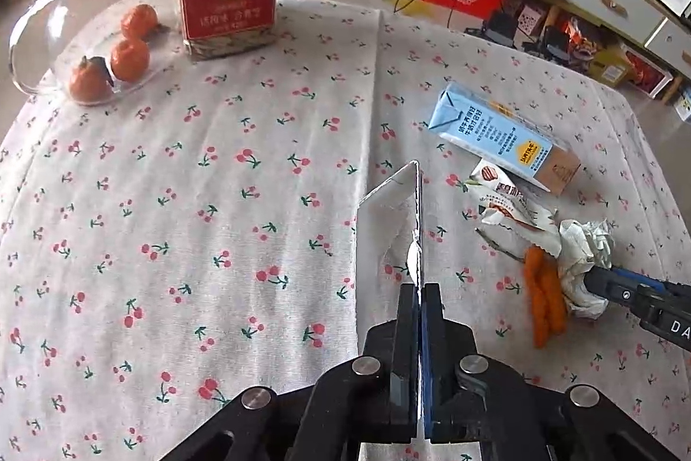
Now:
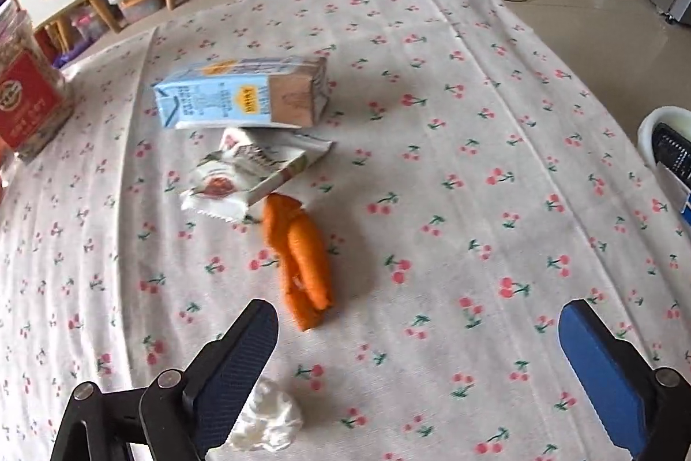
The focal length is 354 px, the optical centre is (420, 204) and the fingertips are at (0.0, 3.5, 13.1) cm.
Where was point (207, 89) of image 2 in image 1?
[499, 125]
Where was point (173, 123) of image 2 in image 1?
[440, 129]
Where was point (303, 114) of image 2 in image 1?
[560, 184]
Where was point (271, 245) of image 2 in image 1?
[530, 281]
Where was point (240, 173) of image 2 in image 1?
[514, 210]
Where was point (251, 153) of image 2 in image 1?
[516, 196]
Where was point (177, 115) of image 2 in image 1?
[450, 126]
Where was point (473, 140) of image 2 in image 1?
[632, 245]
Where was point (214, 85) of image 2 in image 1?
[506, 125]
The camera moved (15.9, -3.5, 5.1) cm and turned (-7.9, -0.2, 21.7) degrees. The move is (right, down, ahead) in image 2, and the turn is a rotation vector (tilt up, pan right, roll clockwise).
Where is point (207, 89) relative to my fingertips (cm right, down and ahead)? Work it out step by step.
In image 1: (499, 125)
Lens distortion: too large to triangulate
Depth by eye ≈ 18.4 cm
Right of the camera ≈ -13.3 cm
Down from the camera ≈ -7.2 cm
Offset = (right, down, depth) - fingertips = (-13.3, -7.2, 18.4) - (0.0, 3.5, 13.1) = (-13.3, -10.7, 5.3) cm
Between the fingers? no
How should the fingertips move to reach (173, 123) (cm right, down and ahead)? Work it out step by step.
In image 1: (440, 129)
Lens distortion: too large to triangulate
Depth by eye ≈ 19.6 cm
Right of the camera ≈ -17.1 cm
Down from the camera ≈ -5.6 cm
Offset = (right, down, depth) - fingertips = (-17.1, -5.6, 19.6) - (0.0, 3.5, 13.1) = (-17.1, -9.1, 6.5) cm
Between the fingers? no
